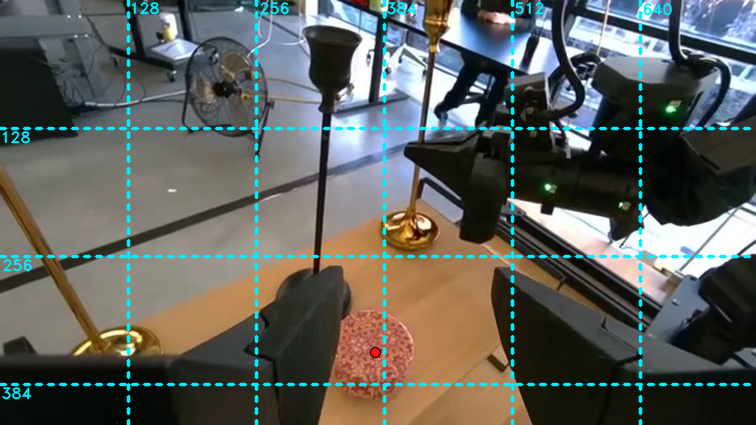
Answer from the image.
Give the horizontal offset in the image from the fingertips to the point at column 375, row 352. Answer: left: 0.015 m
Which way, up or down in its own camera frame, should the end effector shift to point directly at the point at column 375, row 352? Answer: down
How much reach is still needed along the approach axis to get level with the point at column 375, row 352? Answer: about 0.128 m
